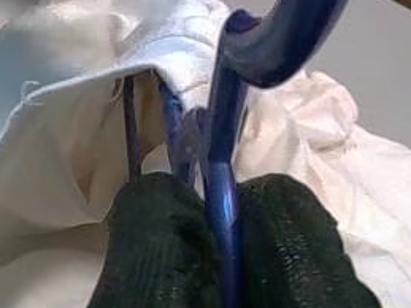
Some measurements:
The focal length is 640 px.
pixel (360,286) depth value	70 mm
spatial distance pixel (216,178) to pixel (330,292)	24 mm
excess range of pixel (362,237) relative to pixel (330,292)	315 mm
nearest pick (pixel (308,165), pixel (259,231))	pixel (259,231)
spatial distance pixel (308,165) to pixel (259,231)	335 mm
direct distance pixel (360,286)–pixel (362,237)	323 mm
